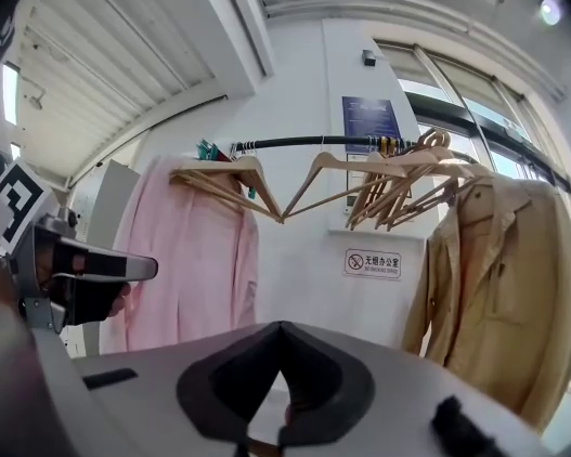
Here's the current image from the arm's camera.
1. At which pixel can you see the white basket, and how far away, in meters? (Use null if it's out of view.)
null
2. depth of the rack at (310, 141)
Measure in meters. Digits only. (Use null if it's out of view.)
0.46
